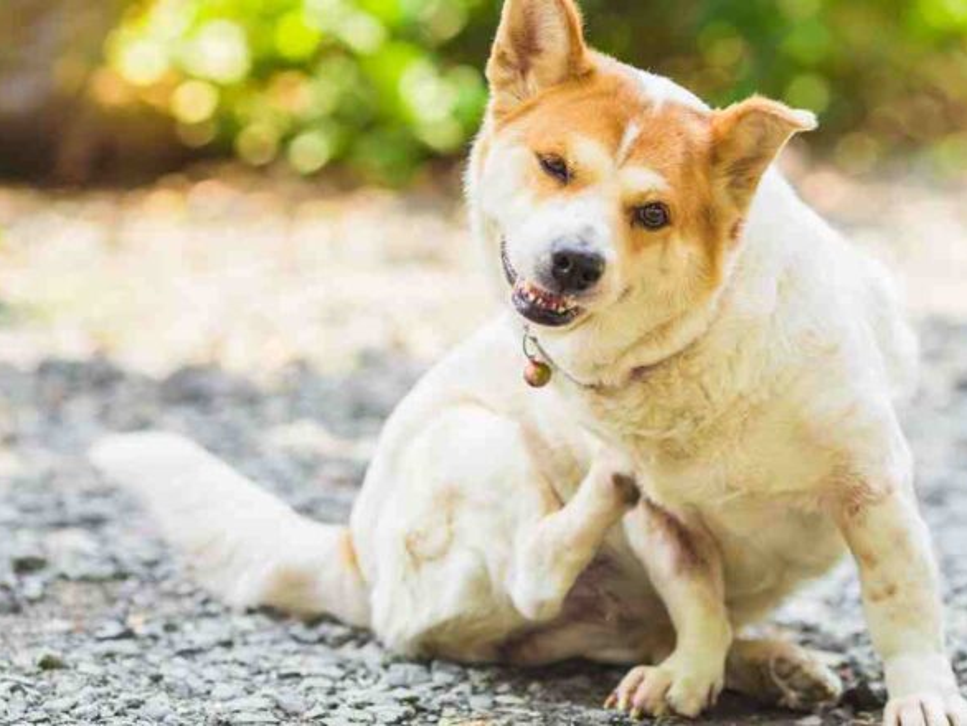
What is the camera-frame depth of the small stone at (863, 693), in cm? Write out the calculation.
Edges: (842, 696), (885, 696)
True span parallel to the image plane: about 8.8 cm
Span in pixels = 885 - 842 = 43 px
Focal length: about 1860 px
Distance = focal length * true span / span in pixels = 1860 * 8.8 / 43 = 380.7 cm
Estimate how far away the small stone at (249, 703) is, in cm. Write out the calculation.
Edges: (224, 705), (271, 701)
True span parallel to the image plane: about 8.9 cm
Span in pixels = sqrt((271 - 224)^2 + (705 - 701)^2) = 47 px
Distance = focal length * true span / span in pixels = 1860 * 8.9 / 47 = 352.2 cm
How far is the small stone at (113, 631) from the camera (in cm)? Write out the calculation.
Edges: (94, 633), (134, 629)
True span parallel to the image plane: about 8.7 cm
Span in pixels = sqrt((134 - 94)^2 + (633 - 629)^2) = 40 px
Distance = focal length * true span / span in pixels = 1860 * 8.7 / 40 = 404.5 cm
